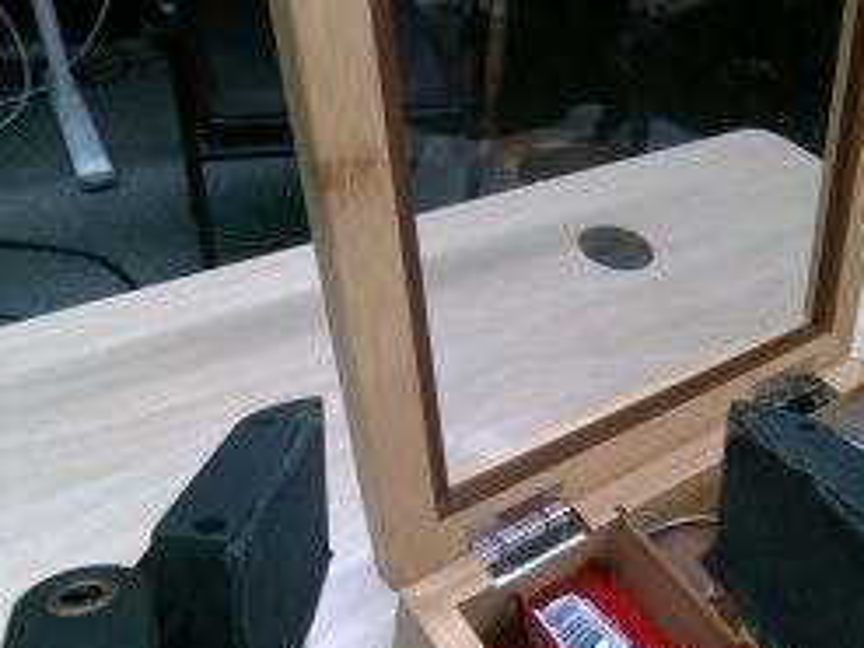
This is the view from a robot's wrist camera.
**How much jaw opening does the hinge at (519, 534) require? Use a full sentence.**
The hinge at (519, 534) measures 20 millimeters across.

**please estimate depth for the hinge at (519, 534)
Use a full sentence.**
From the look of it, the hinge at (519, 534) is 242 millimeters from the camera.

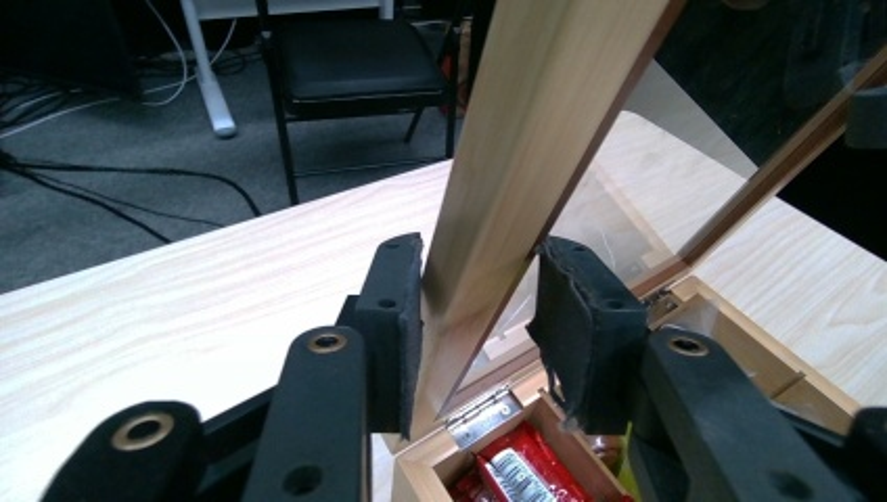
**please estimate depth for the hinge at (496, 406)
Use a full sentence.**
From the look of it, the hinge at (496, 406) is 222 millimeters from the camera.

